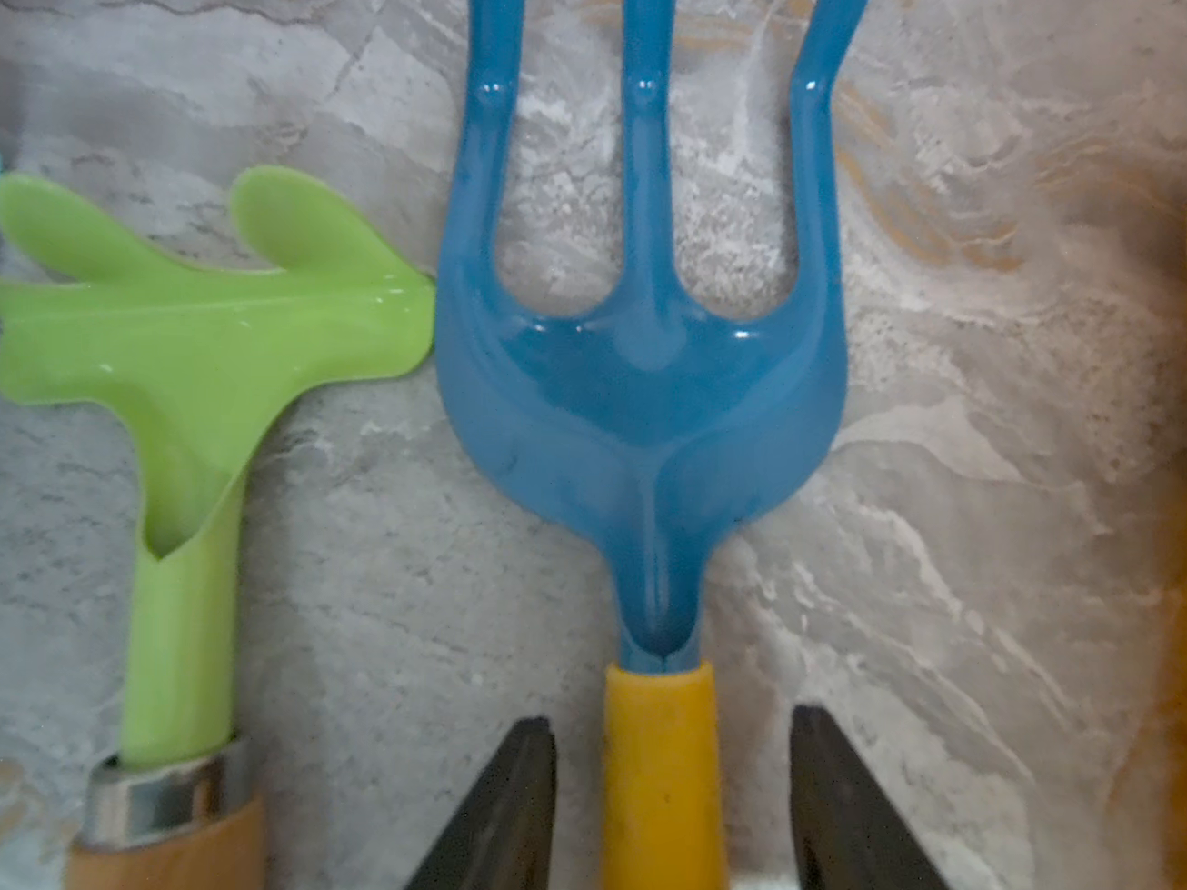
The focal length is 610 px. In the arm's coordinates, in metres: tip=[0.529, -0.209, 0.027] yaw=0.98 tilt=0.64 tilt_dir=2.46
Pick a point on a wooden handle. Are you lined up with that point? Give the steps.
Wooden handle: at (165, 877)
Spot straight below the gripper: (673, 732)
Gap right in the image ≈ -0.069 m
Gap up in the image ≈ -0.012 m
Image right, in the arm's axes = (cos(yaw), sin(yaw)) = (cos(0.98), sin(0.98)) = (0.557, 0.830)
Image up, in the arm's axes = (-sin(yaw), cos(yaw)) = (-0.830, 0.557)
Move = gap right * image right + gap up * image up = -0.069 * (0.557, 0.830) + (-0.012) * (-0.830, 0.557) = (-0.028, -0.064) m
Target = tip + move = (0.529, -0.209) + (-0.028, -0.064) = (0.501, -0.273) m
Distance to move = sqrt((-0.028)^2 + (-0.064)^2) = 0.070 m
Lined up (within 0.02 m)? 0.070 >= 0.02, so no
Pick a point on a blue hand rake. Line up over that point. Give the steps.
Blue hand rake: at (646, 363)
Spot straight below the gripper: (673, 732)
Gap right in the image ≈ -0.004 m
Gap up in the image ≈ 0.055 m
Image right, in the arm's axes = (cos(yaw), sin(yaw)) = (cos(0.98), sin(0.98)) = (0.557, 0.830)
Image up, in the arm's axes = (-sin(yaw), cos(yaw)) = (-0.830, 0.557)
Move = gap right * image right + gap up * image up = -0.004 * (0.557, 0.830) + 0.055 * (-0.830, 0.557) = (-0.048, 0.027) m
Target = tip + move = (0.529, -0.209) + (-0.048, 0.027) = (0.481, -0.182) m
Distance to move = sqrt((-0.048)^2 + 0.027^2) = 0.055 m
Lined up already (within 0.02 m)? 0.055 >= 0.02, so no
